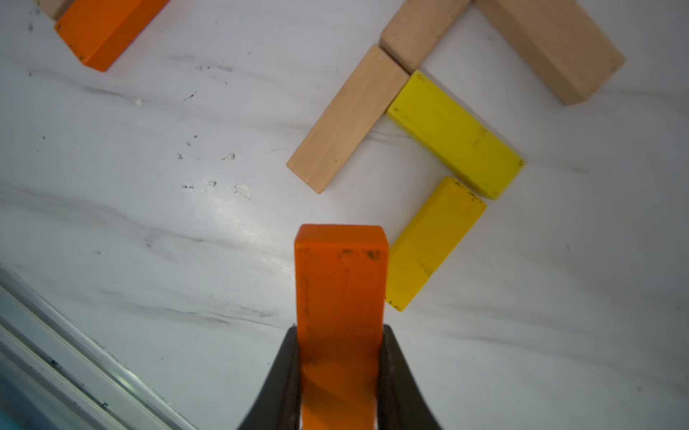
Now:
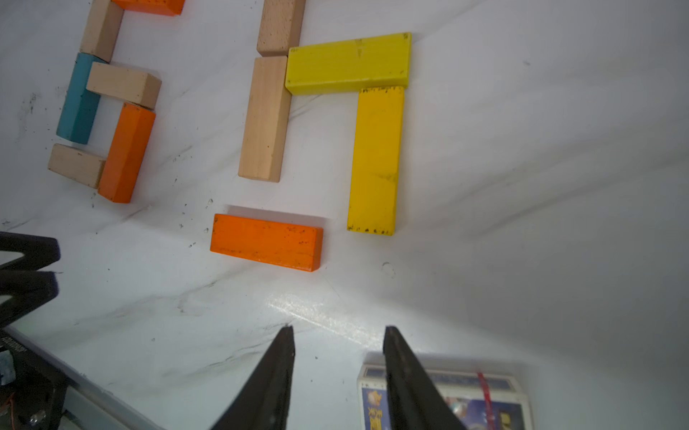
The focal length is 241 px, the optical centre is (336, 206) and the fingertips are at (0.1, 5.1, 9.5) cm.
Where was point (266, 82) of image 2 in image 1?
[372, 87]
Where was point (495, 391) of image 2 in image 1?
out of view
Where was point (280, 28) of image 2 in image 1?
[421, 35]
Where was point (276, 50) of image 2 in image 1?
[402, 58]
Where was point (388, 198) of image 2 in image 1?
[416, 286]
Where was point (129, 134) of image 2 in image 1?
out of view
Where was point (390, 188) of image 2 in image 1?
[423, 279]
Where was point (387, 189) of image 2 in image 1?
[420, 278]
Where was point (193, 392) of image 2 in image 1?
[137, 322]
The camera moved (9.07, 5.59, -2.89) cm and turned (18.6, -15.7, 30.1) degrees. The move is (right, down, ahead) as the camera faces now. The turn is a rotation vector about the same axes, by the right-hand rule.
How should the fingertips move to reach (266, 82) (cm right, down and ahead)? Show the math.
Same point in image 1: (372, 87)
Lens distortion: small
With the camera's turn undone = (372, 87) rotated by (-18.6, 15.7, -30.1) degrees = (390, 149)
Parallax in x = 390 - 266 = 124 px
Pixels from centre = 390 - 336 = 54 px
Depth = (focal length * move right - pixels from centre * move ahead) / parallax = (241 * 9.07 - 54 * (-2.89)) / 124 = (2185.87 - (-156.06)) / 124 = 2341.93 / 124 = 18.9 cm
Right of the camera: about -5.5 cm
Down from the camera: about -9.1 cm
From the fingertips = (right, down, depth) - fingertips = (-5.5, -9.1, 18.9) - (0.1, 5.1, 9.5) = (-5.6, -14.2, 9.4) cm
Would closing now pinch that exact spot? no
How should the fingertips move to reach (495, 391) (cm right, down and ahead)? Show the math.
Same point in image 1: out of view, so can't triangulate
Depth: about 12.5 cm
Right of the camera: about 8.3 cm
Down from the camera: about 9.0 cm
From the fingertips = (right, down, depth) - fingertips = (8.3, 9.0, 12.5) - (0.1, 5.1, 9.5) = (8.2, 3.9, 3.0) cm
Would closing now pinch that exact spot? no
